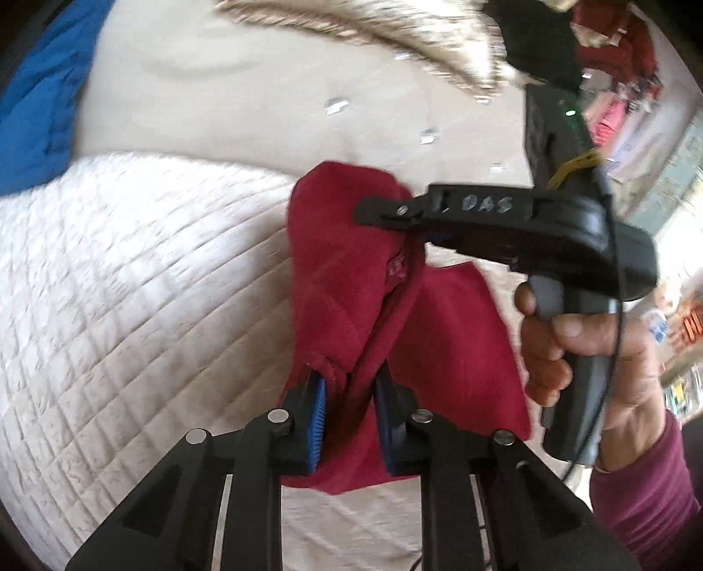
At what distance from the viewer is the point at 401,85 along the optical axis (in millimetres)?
313

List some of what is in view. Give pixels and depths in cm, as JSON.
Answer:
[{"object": "red garment", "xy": [352, 286], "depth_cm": 13.2}, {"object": "quilted bed", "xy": [132, 286], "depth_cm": 19.5}]

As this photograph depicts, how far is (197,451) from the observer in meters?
0.060

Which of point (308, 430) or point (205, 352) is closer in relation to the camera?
point (308, 430)

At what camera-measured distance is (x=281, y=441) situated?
7.2cm

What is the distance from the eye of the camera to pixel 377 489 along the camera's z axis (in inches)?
7.29

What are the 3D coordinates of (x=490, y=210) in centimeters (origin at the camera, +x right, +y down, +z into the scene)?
(5.4, -3.3, 9.2)

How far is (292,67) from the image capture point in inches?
10.77

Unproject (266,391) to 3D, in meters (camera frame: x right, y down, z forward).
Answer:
(-0.070, 0.079, 0.204)

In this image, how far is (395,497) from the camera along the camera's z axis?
0.184 m

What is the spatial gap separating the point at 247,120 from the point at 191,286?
267 millimetres

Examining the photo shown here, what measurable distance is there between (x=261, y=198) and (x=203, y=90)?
0.683ft

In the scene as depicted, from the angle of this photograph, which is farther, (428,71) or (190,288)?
(428,71)

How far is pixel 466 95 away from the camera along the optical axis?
0.332m

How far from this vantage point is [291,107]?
0.316 m

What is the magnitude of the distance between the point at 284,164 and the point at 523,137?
462mm

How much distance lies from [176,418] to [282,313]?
13.9 cm

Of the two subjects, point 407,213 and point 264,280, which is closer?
point 407,213
